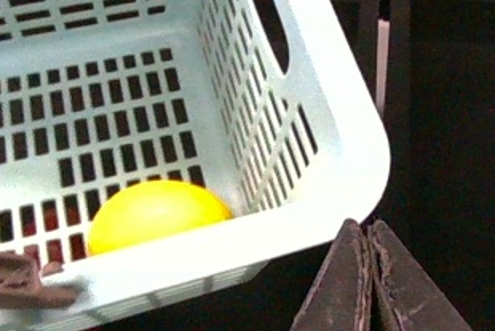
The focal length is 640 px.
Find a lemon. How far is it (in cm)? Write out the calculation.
Position in the image: (146, 211)
Opposite edges: (89, 226), (213, 193)
Size in the image = √((213 - 89)² + (226 - 193)²) = 128 px
Physical size ≈ 7.2 cm
Depth = focal length × physical size / size in the image = 640 × 7.2 / 128 = 36.0 cm
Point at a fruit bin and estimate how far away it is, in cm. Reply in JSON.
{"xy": [26, 48], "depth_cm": 46.2}
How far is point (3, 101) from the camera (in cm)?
44.6
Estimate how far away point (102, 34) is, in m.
0.47
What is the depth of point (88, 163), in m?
0.43
